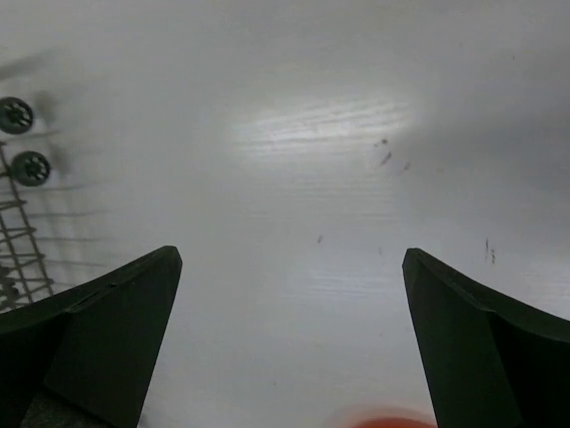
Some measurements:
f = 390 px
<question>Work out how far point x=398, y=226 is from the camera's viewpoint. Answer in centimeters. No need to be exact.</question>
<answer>I'd estimate 26 centimeters.</answer>
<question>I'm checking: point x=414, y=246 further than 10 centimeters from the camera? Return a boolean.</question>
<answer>true</answer>
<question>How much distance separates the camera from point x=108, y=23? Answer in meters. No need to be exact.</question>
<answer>Estimated at 0.33 meters.</answer>
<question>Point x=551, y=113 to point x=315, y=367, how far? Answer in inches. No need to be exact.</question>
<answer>I'd say 10 inches.</answer>
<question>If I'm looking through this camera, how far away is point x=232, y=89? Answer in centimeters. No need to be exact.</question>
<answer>Maybe 29 centimeters.</answer>
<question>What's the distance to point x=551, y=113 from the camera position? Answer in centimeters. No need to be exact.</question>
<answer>20 centimeters.</answer>
